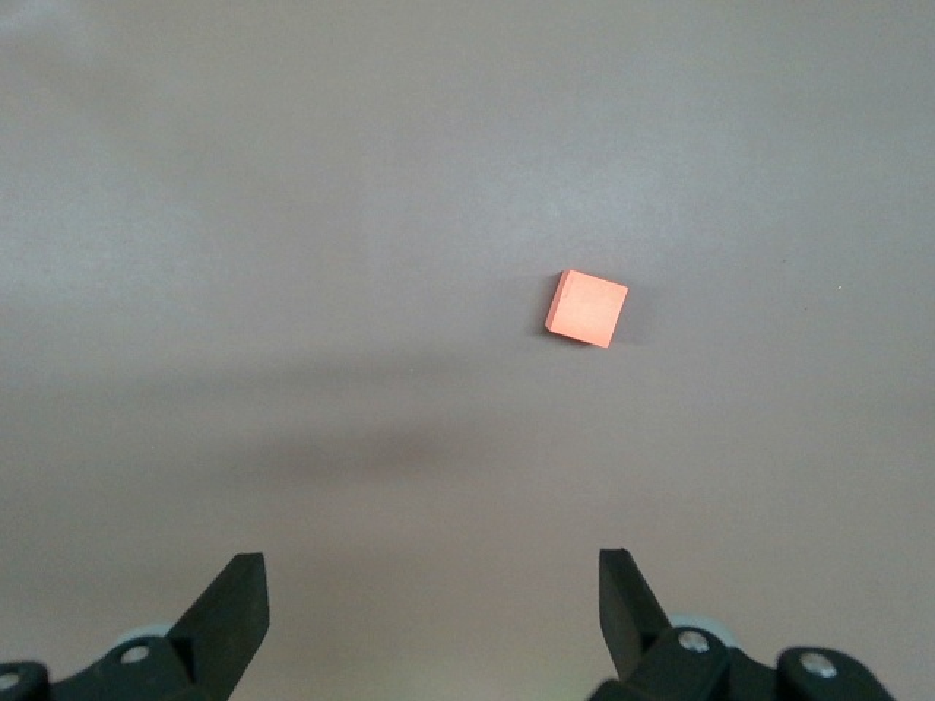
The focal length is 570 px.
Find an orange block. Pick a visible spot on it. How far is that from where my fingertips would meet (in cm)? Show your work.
Where the fingertips would meet: at (434, 558), depth ≈ 16.4 cm
Orange block: at (586, 303), depth ≈ 56.0 cm
Ahead = object depth − fingertip depth = 56.0 − 16.4 = 39.6 cm
Right of the fingertips ≈ 12.5 cm
Down from the fingertips ≈ -10.9 cm
Total distance = √(ahead² + right² + down²) = √(39.6² + 12.5² + (-10.9)²) = 42.9 cm
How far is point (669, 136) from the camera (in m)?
0.57
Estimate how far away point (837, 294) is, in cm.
58.9
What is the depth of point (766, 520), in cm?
63.0
